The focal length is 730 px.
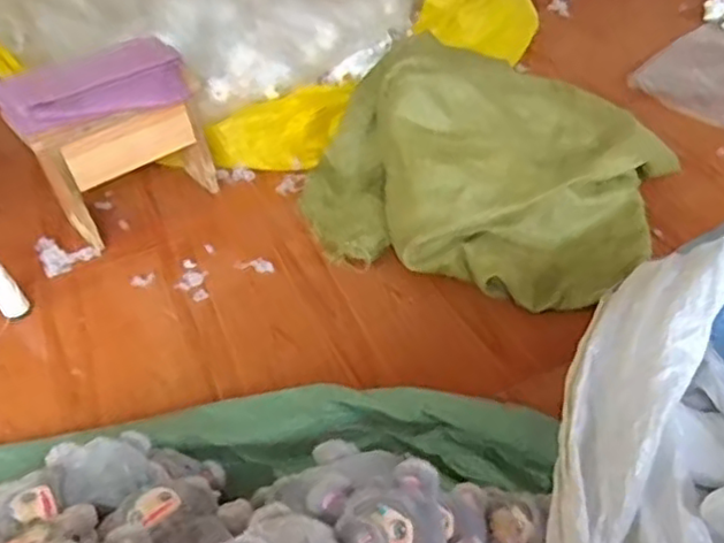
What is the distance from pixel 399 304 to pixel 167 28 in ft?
2.475

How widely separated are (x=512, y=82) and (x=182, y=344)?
745 millimetres

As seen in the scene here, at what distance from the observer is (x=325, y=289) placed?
1252mm

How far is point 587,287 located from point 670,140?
588 mm

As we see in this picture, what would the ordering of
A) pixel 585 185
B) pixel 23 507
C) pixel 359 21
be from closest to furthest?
1. pixel 23 507
2. pixel 585 185
3. pixel 359 21

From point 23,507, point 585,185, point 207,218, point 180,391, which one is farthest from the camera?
point 207,218

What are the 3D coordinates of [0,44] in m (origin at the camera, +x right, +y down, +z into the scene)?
(-0.783, -0.498, 1.740)

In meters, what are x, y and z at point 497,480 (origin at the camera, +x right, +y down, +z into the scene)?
(0.172, 0.264, 0.898)

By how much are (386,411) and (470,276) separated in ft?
1.013

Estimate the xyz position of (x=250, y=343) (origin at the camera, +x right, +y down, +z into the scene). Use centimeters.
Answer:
(-17.2, 11.4, 118.1)

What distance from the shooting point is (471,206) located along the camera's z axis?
1.167 m

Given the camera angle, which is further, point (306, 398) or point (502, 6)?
point (502, 6)

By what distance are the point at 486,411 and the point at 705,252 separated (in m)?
0.329

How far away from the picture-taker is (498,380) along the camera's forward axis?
1.109 metres

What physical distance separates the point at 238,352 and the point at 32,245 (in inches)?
19.97

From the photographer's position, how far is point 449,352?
3.745ft

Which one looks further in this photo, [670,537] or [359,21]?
[359,21]

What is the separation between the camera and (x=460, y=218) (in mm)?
1161

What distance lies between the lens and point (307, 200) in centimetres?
142.4

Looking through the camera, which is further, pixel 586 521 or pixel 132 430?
pixel 132 430

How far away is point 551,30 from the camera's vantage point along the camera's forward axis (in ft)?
6.098

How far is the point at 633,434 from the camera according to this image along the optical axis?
28.44 inches

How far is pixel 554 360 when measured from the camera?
3.602 feet
